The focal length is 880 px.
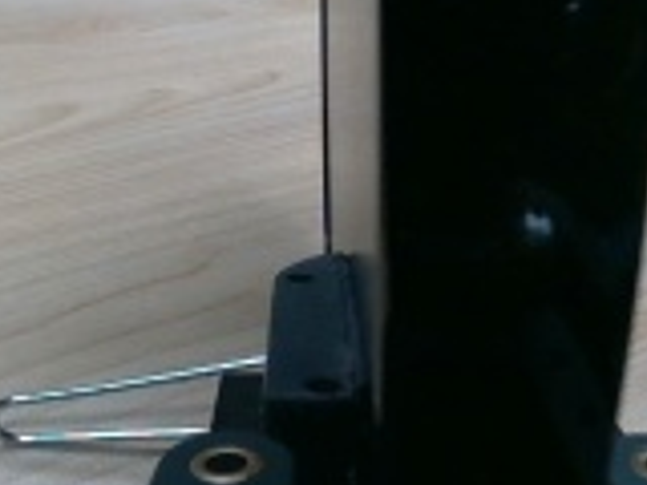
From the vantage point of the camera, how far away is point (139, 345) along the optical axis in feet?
0.708

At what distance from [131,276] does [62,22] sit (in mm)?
161

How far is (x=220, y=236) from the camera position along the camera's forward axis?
0.258 meters

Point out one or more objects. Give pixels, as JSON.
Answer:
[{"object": "thin wire stand", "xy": [111, 385]}]

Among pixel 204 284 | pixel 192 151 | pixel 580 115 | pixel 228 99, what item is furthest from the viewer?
pixel 228 99

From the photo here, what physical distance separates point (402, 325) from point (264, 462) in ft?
0.079

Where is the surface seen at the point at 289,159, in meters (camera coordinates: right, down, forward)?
(-0.012, -0.028, 0.300)

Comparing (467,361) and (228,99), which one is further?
(228,99)

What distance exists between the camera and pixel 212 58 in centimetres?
35.2

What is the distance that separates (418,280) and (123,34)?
0.322 meters

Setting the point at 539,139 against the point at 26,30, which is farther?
the point at 26,30

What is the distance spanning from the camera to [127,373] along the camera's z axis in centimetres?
20.8

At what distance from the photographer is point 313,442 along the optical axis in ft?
0.272

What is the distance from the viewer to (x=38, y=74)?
31.6 cm

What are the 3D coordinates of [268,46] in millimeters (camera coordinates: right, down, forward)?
(-23, -82, 371)

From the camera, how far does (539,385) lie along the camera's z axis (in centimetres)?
6.0

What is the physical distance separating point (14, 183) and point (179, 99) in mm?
79

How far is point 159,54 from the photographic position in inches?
13.61
